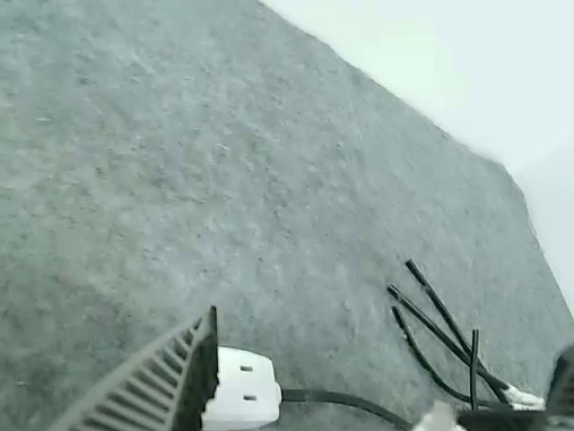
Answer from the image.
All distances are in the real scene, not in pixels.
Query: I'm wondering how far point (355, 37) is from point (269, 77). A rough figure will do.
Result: 6 inches.
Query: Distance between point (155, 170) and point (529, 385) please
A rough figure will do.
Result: 15 inches.
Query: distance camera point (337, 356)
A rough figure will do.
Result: 11 inches.
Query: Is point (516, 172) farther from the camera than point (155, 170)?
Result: Yes.
